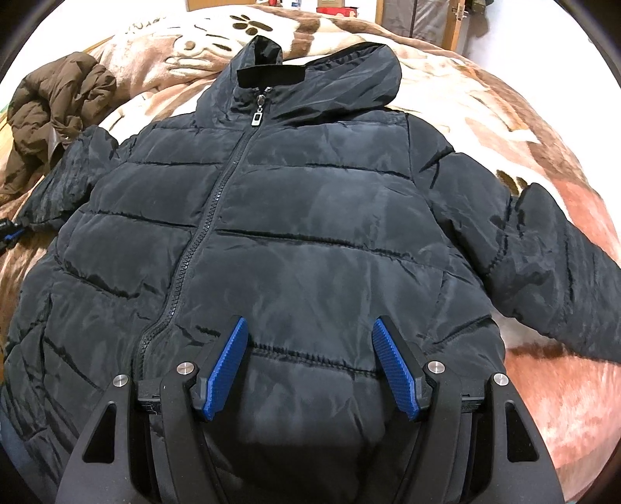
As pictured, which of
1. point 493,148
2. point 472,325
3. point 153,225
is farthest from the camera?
point 493,148

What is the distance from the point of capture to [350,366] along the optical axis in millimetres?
114

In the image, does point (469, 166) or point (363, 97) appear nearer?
point (469, 166)

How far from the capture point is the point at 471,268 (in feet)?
0.501

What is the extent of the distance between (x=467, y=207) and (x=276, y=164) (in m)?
0.175

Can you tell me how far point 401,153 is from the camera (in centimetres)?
20.1

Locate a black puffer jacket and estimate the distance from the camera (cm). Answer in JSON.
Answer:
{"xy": [294, 216], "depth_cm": 17.7}

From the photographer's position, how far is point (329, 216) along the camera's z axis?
0.173 m

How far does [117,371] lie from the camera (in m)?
0.110

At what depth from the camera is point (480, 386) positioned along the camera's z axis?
6.2cm

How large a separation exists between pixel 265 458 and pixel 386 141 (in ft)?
0.869

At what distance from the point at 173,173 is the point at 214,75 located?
474 millimetres

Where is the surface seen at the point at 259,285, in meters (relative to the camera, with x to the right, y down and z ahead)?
(-0.031, 0.016, 0.147)

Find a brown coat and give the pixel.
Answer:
(54, 113)

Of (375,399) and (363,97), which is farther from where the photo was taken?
(363,97)

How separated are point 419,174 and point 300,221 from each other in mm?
119

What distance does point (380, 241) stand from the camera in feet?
0.528

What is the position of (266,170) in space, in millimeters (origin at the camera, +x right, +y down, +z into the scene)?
(-39, -82, 207)

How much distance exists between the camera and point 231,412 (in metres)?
0.100
